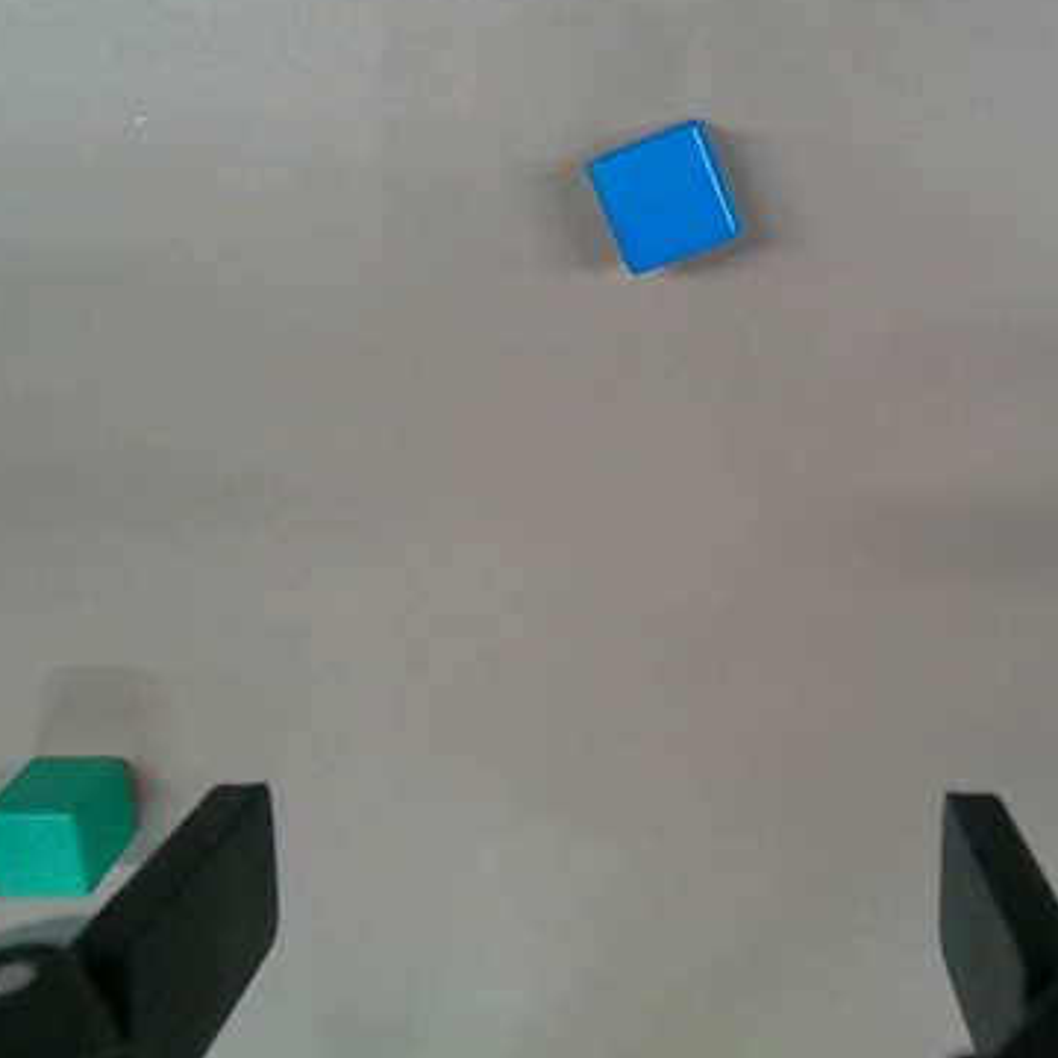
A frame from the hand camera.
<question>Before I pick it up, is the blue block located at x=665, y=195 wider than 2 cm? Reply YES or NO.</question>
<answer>YES.</answer>
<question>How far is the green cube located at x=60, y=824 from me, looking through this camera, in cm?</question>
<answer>It's 54.9 cm away.</answer>
